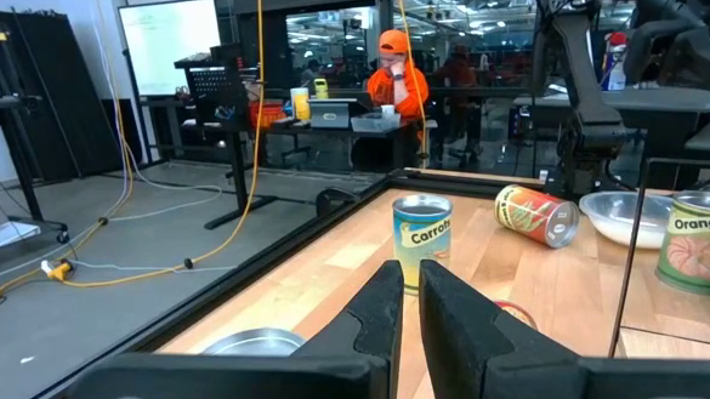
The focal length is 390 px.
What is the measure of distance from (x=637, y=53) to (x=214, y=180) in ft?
13.31

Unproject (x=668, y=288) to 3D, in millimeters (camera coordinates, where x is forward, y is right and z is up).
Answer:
(430, 359, -102)

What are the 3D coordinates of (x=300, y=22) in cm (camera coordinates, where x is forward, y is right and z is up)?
(377.7, -51.7, 168.5)

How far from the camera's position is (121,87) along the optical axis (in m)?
4.15

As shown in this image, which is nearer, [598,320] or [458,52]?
[598,320]

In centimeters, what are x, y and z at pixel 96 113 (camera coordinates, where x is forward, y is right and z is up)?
(418.2, -268.7, 89.5)

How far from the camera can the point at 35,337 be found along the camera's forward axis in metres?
1.79

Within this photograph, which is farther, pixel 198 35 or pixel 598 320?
pixel 198 35

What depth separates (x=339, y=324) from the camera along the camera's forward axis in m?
0.07

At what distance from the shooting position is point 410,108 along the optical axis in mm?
2174

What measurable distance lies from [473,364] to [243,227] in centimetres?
297.4

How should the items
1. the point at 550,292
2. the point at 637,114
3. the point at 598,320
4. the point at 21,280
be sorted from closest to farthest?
1. the point at 598,320
2. the point at 550,292
3. the point at 637,114
4. the point at 21,280

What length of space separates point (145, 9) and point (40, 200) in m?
2.01

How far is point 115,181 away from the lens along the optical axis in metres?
4.23

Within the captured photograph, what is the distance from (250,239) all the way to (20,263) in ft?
4.54

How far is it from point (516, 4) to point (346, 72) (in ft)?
5.16

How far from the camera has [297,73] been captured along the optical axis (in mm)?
3875

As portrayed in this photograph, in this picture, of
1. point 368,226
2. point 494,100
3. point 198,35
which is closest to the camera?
point 368,226

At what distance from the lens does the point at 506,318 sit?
0.07 m

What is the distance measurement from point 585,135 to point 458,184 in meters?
0.26

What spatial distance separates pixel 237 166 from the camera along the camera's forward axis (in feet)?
9.60

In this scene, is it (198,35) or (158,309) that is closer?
(158,309)

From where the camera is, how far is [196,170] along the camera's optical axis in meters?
4.48
